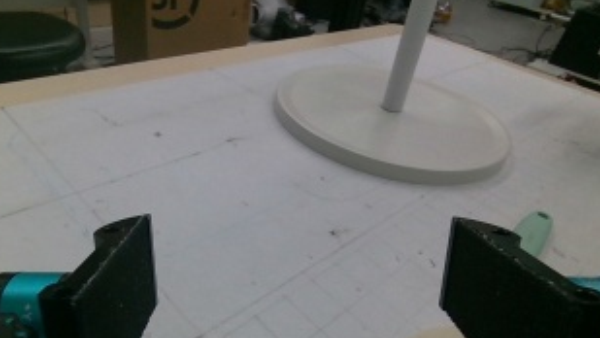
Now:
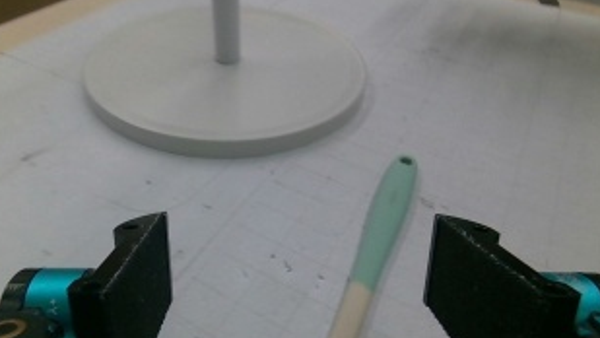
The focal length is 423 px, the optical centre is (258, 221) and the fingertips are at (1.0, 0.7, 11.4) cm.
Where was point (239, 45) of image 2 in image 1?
[404, 101]
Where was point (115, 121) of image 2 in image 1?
[300, 130]
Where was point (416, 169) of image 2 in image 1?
[551, 225]
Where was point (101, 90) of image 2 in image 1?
[291, 107]
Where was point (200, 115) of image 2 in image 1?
[368, 141]
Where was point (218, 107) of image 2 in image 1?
[381, 139]
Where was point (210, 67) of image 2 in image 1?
[376, 110]
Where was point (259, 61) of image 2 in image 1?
[417, 115]
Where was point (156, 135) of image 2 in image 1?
[333, 146]
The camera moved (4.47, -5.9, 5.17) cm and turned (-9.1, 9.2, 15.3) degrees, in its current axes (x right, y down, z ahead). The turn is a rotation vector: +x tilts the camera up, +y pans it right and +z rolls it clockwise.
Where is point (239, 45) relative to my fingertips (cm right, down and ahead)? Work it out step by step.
Same point in image 1: (404, 101)
Lens distortion: small
Without the rotation = (404, 101) rotated by (9.1, -9.2, -15.3) degrees = (293, 4)
Parallax in x = 293 − 239 = 54 px
Pixels from centre = 293 − 258 = 35 px
Depth = (focal length × move right − pixels from centre × move ahead) ÷ parallax = (423 × 4.47 − 35 × 5.17) ÷ 54 = (1890.81 − 180.95) ÷ 54 = 1709.86 ÷ 54 = 31.7 cm
Right of the camera = (x − centre x) × depth ÷ focal length = (239 − 258) × 31.7 ÷ 423 = -1.4 cm
Down from the camera = (y − centre y) × depth ÷ focal length = (45 − 221) × 31.7 ÷ 423 = -13.2 cm
From the fingertips = (right, down, depth) − fingertips = (-1.4, -13.2, 31.7) − (1.0, 0.7, 11.4) = (-2.4, -13.9, 20.3) cm
Between the fingers? no
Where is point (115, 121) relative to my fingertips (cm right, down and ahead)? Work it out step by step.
Same point in image 1: (300, 130)
Lens distortion: small
Without the rotation = (300, 130) rotated by (9.1, -9.2, -15.3) degrees = (197, 58)
Parallax in x = 197 − 115 = 82 px
Pixels from centre = 197 − 258 = -61 px
Depth = (focal length × move right − pixels from centre × move ahead) ÷ parallax = (423 × 4.47 − (-61) × 5.17) ÷ 82 = (1890.81 − (-315.37)) ÷ 82 = 2206.18 ÷ 82 = 26.9 cm
Right of the camera = (x − centre x) × depth ÷ focal length = (115 − 258) × 26.9 ÷ 423 = -9.1 cm
Down from the camera = (y − centre y) × depth ÷ focal length = (121 − 221) × 26.9 ÷ 423 = -6.4 cm
From the fingertips = (right, down, depth) − fingertips = (-9.1, -6.4, 26.9) − (1.0, 0.7, 11.4) = (-10.1, -7.1, 15.5) cm
Between the fingers? no
